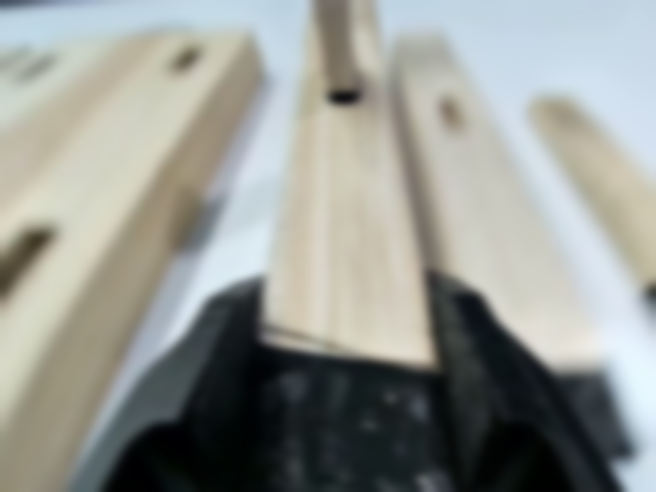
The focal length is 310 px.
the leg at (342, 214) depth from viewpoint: 9.7 cm
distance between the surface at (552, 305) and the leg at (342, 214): 7.2 cm
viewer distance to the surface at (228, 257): 13.9 cm
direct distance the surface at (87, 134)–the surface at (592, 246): 24.4 cm
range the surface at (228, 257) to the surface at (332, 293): 7.6 cm
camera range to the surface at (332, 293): 8.2 cm
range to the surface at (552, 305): 9.8 cm
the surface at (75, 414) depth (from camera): 9.6 cm
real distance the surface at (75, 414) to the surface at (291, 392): 7.6 cm
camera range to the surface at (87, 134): 15.3 cm
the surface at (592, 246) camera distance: 13.8 cm
